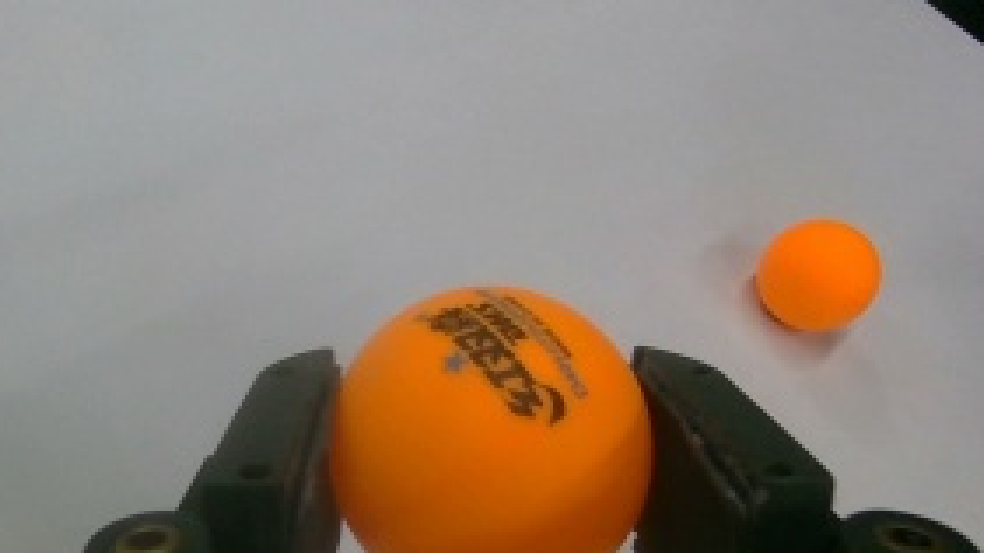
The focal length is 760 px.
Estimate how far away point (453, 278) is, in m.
0.257
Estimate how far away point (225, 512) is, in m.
0.070
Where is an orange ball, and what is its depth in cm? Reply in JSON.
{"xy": [488, 453], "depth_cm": 6.9}
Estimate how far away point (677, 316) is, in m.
0.274
